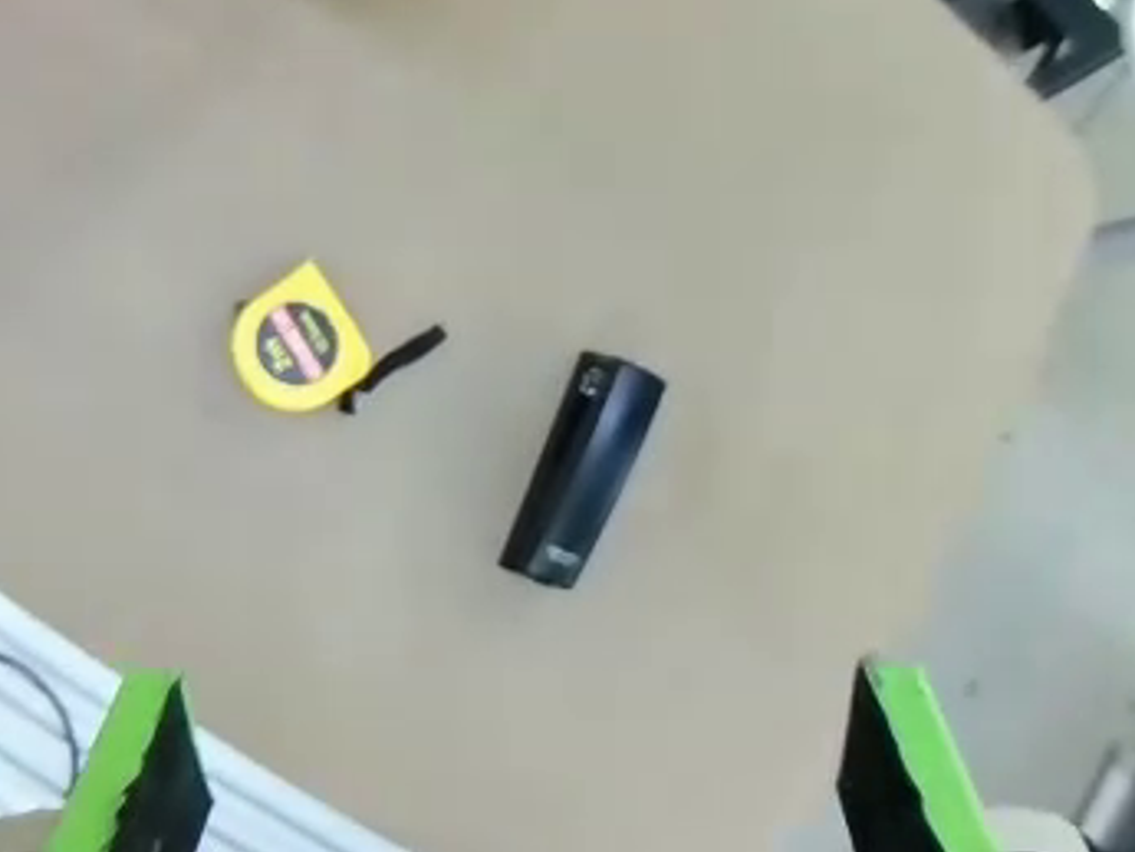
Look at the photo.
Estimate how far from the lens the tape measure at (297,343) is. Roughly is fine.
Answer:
55 centimeters.
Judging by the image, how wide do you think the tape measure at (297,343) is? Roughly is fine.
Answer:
6 centimeters.
